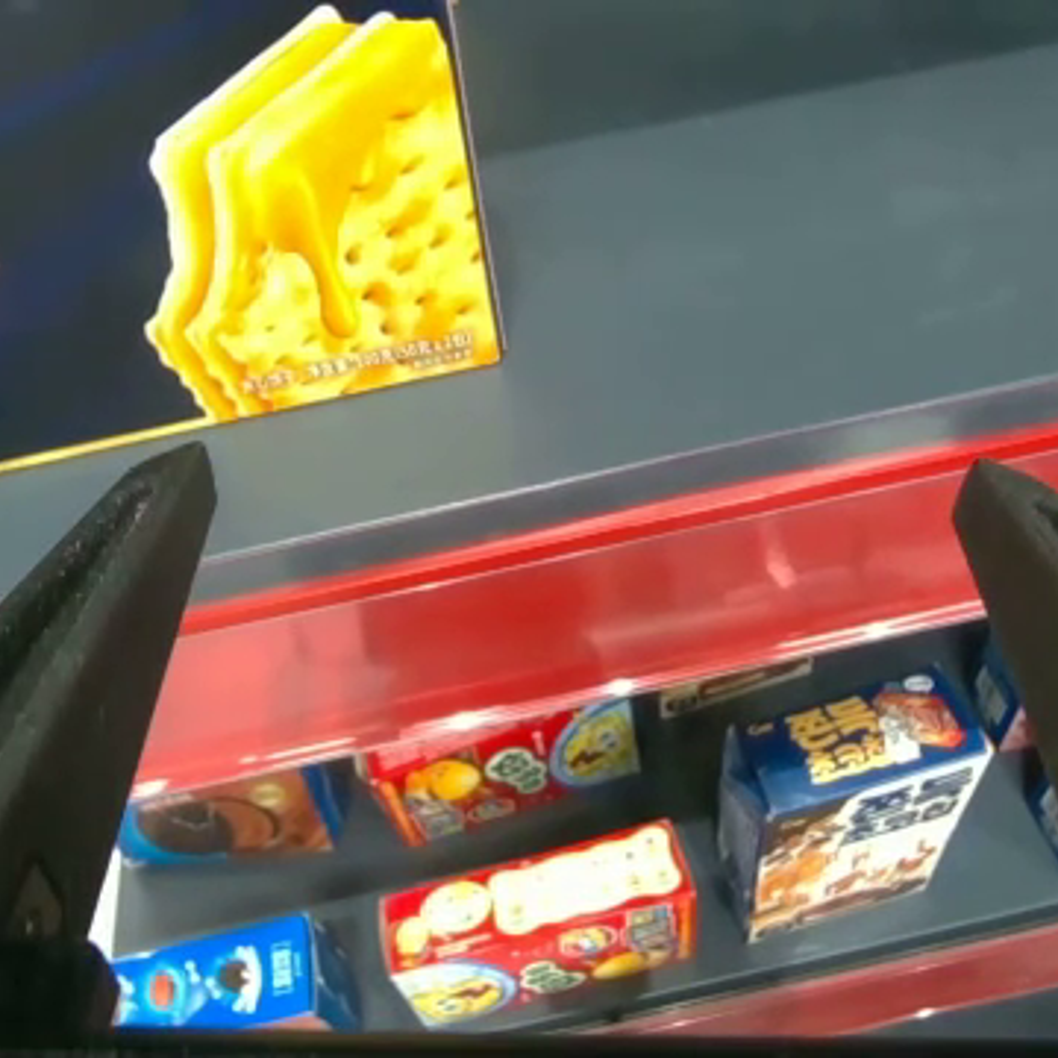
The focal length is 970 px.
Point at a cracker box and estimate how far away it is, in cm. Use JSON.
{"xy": [530, 927], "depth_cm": 44.3}
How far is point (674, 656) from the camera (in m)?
0.214
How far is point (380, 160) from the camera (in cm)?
17.9
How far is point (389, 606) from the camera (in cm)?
20.4
